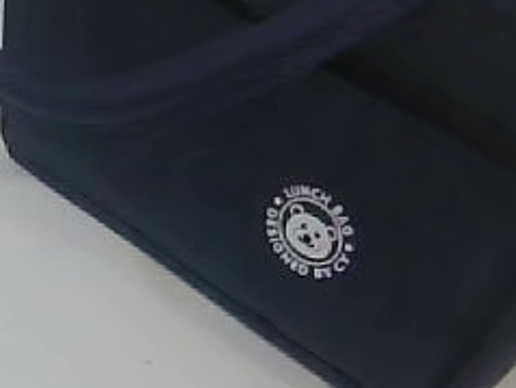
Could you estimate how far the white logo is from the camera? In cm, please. 38.5 centimetres
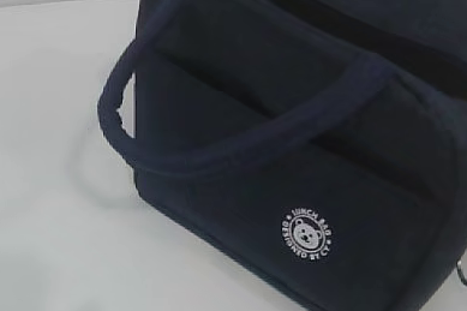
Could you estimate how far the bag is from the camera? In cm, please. 30.5 centimetres
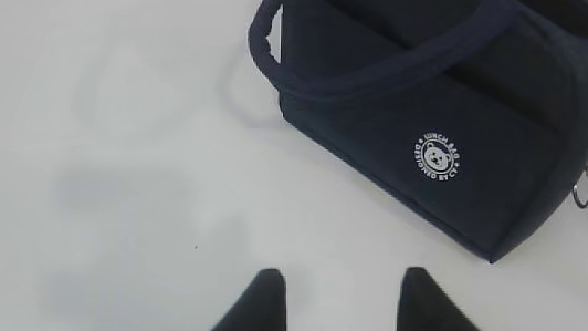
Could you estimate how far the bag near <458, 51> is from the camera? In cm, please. 30.2 centimetres
